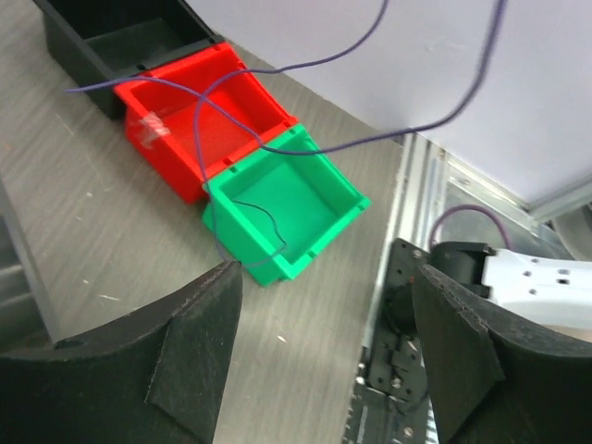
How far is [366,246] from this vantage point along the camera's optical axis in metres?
0.52

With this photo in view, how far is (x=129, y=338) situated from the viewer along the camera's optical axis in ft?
0.26

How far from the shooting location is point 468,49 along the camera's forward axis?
508 millimetres

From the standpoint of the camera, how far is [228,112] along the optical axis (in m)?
0.51

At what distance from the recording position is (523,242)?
65.6 cm

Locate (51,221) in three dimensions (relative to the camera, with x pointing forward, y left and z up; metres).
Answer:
(0.387, 0.224, 0.000)

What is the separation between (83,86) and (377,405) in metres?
0.47

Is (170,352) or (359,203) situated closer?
(170,352)

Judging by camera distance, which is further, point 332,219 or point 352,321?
point 332,219

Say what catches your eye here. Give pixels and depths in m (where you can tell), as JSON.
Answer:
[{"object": "green bin", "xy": [289, 199], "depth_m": 0.498}, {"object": "wire", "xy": [357, 143]}, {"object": "red bin", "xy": [203, 123], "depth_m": 0.492}, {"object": "black bin", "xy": [117, 36], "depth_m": 0.490}]

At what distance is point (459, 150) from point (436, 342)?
1.997 feet

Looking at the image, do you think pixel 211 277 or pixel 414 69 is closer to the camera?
pixel 211 277

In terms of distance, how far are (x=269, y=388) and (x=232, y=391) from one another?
0.04 meters

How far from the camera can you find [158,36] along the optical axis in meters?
0.51

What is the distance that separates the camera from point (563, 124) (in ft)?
1.80

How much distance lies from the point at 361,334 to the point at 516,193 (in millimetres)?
430

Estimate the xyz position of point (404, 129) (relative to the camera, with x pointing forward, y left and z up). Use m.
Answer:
(0.645, -0.180, 0.152)

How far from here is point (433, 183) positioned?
0.62 metres
